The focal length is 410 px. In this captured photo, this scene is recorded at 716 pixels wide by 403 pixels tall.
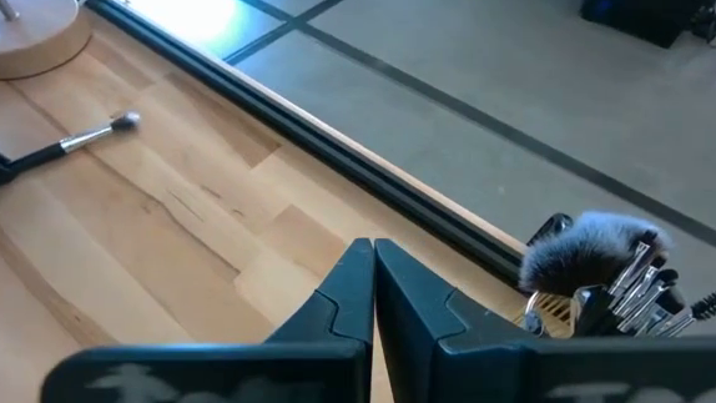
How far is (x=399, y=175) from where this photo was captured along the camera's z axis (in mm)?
358

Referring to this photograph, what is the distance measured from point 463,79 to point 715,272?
1.119 m

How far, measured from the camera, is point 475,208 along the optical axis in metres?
1.397

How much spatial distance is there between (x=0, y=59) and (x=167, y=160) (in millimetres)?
231

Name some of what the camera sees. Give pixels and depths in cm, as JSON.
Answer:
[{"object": "cup", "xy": [593, 298], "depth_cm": 18.5}]

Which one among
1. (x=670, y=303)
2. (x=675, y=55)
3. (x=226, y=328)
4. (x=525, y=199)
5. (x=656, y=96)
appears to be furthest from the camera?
(x=675, y=55)

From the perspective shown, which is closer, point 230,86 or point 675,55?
point 230,86

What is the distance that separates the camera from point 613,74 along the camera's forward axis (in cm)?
188.1

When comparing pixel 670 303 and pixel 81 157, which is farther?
pixel 81 157

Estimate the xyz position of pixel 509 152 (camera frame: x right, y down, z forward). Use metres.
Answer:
(0.576, -0.186, 1.560)

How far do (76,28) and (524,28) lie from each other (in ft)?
6.919

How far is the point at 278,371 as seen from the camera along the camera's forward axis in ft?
0.113

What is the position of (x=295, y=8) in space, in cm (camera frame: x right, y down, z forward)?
(-32.8, -100.6, 205.9)

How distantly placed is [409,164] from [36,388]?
132.6cm

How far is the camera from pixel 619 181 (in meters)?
1.516

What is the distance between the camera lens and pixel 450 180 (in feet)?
4.806

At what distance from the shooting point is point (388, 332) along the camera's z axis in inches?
3.48

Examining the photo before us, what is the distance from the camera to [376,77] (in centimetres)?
176.4
